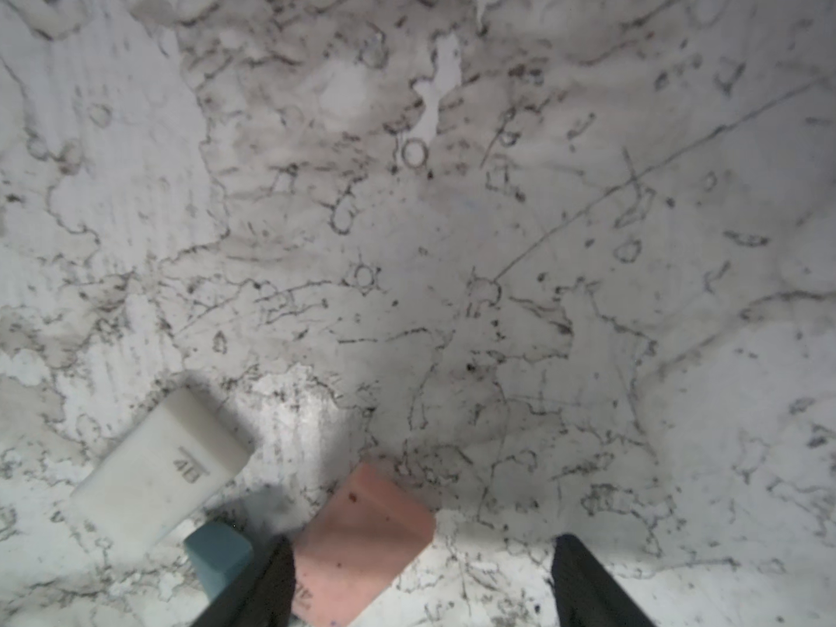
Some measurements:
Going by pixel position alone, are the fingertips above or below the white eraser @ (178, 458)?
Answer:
In the 2D image, the fingertips are below the white eraser @ (178, 458).
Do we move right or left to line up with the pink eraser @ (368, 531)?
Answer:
Going by the photo, left.
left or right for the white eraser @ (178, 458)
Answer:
From what I can see, left.
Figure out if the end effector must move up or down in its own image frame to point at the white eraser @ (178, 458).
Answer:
Move up in the image.
